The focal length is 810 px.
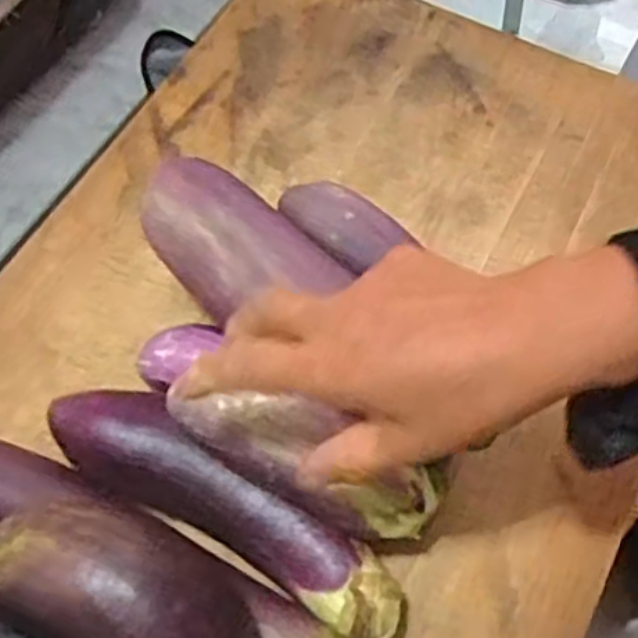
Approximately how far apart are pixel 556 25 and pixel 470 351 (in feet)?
3.347

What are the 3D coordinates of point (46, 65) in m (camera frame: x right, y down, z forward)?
(-0.512, -0.484, 1.535)

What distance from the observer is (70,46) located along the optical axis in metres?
1.556

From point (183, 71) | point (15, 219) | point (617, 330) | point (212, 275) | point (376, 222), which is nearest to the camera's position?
point (617, 330)

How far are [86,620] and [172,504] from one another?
0.300 ft

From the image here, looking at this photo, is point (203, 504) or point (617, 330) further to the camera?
point (203, 504)

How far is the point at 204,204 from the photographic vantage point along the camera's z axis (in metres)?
0.444

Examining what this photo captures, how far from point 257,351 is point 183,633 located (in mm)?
134

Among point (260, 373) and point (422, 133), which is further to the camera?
point (422, 133)

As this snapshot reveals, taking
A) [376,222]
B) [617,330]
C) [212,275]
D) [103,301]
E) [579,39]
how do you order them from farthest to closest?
[579,39] > [103,301] > [376,222] > [212,275] > [617,330]

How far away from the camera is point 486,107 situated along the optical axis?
22.66 inches

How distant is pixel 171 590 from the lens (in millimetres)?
395

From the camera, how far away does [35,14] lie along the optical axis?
1492 millimetres

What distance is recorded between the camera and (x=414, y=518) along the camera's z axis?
42.5cm

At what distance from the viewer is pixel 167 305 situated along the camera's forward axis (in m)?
0.554

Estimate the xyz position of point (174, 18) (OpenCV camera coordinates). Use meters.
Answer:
(-0.306, -0.641, 1.682)

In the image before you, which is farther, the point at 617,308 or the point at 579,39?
the point at 579,39

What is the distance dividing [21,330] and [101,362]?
0.055m

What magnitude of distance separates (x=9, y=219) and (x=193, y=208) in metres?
1.177

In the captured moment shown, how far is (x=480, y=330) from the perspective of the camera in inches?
12.12

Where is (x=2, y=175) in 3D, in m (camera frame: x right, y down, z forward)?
(-0.570, -0.268, 1.508)

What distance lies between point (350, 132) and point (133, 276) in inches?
7.15

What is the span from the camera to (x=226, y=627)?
39.8 centimetres
